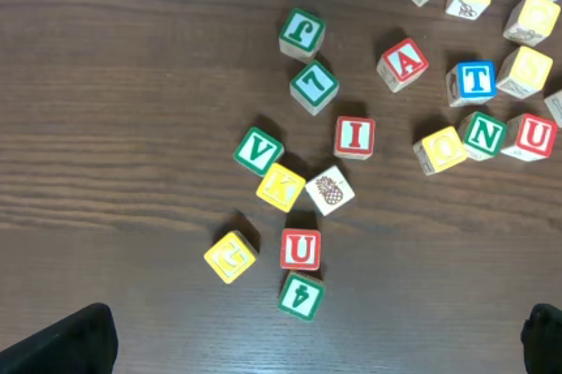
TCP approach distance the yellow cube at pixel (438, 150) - 24.9 cm.
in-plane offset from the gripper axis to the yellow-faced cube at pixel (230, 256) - 6.7 cm left, 12.8 cm down.
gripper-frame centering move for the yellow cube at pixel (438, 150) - 10.0 cm right, 5.9 cm down.
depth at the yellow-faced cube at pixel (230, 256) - 33.3 cm.
